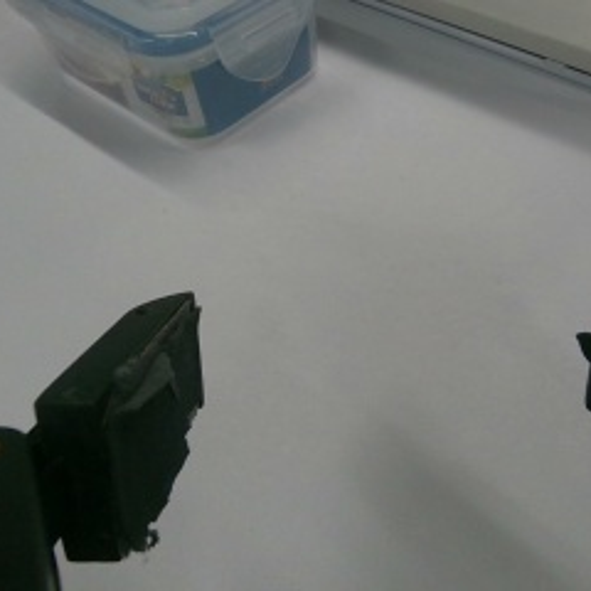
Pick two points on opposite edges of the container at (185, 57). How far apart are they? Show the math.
Actual size ≈ 11.5 cm
Edges: (65, 71), (311, 71)
Size in the image = 311 - 65 = 246 px
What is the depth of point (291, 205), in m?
0.203
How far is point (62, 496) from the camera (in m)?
0.066
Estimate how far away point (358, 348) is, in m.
0.167
